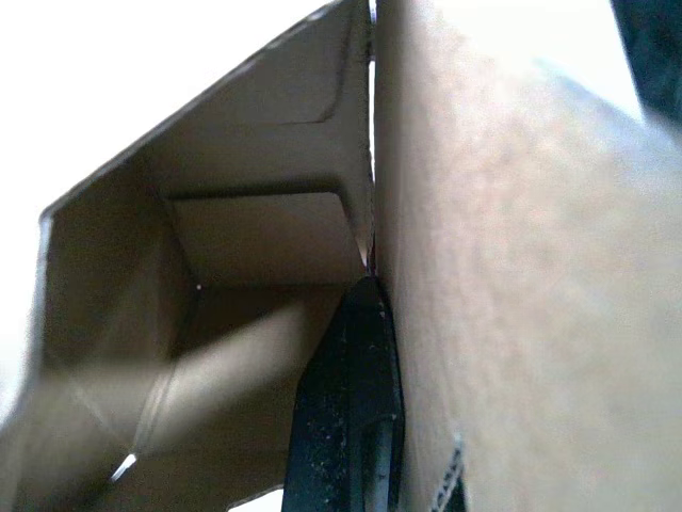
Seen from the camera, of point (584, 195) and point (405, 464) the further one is point (405, 464).
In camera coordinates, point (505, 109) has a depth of 0.040 m.
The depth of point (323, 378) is 0.063 m.
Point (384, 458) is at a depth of 0.057 m.
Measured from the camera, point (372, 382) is 0.061 m away.
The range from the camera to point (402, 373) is 0.067 m.
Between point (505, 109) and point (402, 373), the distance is 0.043 m.
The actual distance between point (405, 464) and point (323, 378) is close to 0.019 m.
